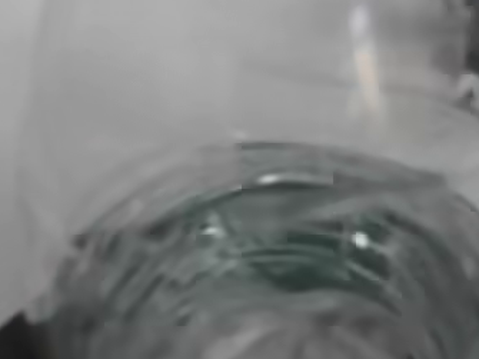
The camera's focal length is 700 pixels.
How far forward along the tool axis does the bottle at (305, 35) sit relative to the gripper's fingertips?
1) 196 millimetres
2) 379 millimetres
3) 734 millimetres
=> 1
